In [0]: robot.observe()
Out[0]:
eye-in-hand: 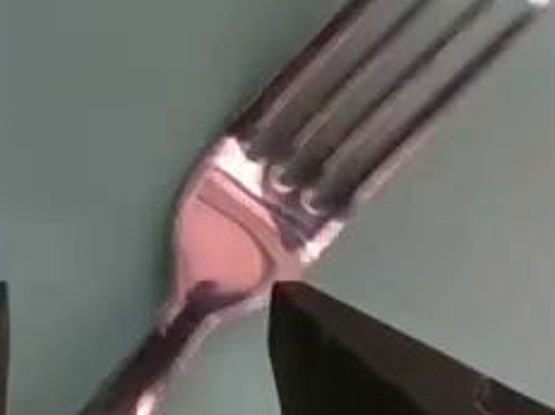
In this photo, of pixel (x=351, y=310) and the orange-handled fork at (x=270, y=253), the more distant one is the orange-handled fork at (x=270, y=253).
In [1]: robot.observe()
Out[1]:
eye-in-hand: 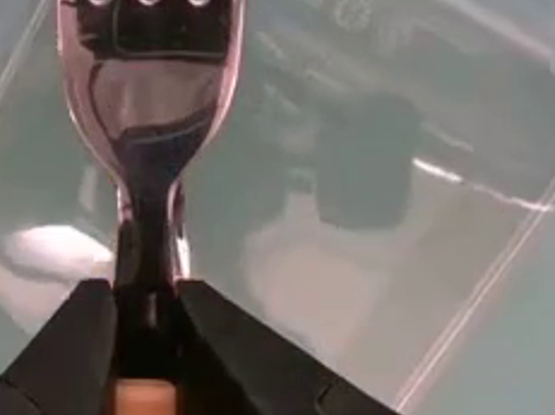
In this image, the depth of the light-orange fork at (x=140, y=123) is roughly 10.3 cm.
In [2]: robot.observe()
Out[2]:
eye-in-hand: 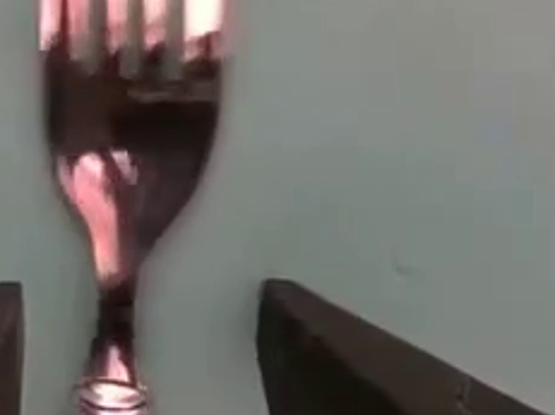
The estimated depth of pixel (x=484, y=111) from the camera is 11.4 cm.
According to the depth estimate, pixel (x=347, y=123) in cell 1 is 18.8 cm from the camera.
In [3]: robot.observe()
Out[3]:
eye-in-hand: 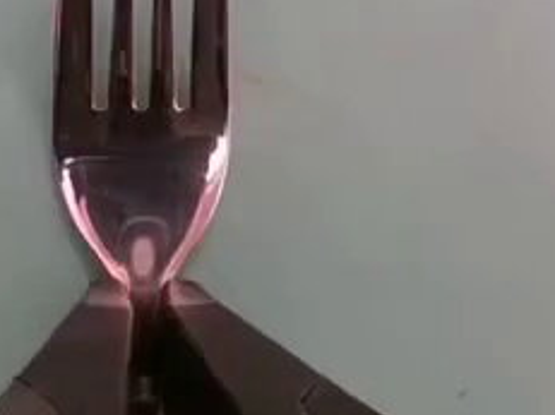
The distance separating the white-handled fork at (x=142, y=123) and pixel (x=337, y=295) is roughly 3.6 cm.
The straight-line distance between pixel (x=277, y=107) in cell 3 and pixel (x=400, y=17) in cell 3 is 2.1 cm.
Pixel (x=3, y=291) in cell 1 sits 18.7 cm from the camera.
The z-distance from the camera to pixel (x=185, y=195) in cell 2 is 10.7 cm.
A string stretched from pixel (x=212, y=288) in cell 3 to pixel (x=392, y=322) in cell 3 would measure 2.6 cm.
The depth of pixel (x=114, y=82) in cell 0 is 12.1 cm.
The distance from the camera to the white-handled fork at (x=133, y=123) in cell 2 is 10.2 cm.
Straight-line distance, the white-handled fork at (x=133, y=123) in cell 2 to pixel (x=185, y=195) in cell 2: 1.3 cm.
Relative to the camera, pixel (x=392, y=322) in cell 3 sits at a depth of 11.6 cm.
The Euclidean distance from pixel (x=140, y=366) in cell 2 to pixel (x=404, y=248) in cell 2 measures 4.2 cm.
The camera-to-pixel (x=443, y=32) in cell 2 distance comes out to 11.1 cm.
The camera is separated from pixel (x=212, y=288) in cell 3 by 11.0 cm.
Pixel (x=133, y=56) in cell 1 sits 10.1 cm from the camera.
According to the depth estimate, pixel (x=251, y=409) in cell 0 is 13.4 cm from the camera.
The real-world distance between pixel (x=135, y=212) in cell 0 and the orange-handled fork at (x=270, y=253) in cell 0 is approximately 2.3 cm.
